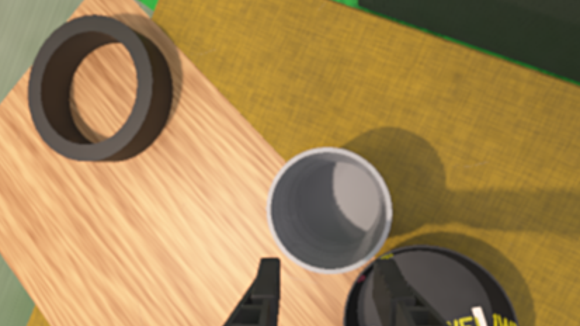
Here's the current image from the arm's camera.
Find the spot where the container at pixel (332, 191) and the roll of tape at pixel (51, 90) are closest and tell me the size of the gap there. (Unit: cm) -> 10.2 cm
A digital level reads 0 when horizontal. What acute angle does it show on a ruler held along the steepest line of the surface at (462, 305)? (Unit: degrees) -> 0 deg
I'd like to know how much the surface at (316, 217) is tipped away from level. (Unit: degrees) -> 0 deg
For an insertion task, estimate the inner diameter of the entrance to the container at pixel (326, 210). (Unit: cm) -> 5.6 cm
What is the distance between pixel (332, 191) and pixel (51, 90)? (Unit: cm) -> 21.0 cm
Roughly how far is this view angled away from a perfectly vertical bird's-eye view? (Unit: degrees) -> 14 deg
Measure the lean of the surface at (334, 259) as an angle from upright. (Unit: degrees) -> 3 deg
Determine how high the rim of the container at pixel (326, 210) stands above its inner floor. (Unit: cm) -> 5.0 cm
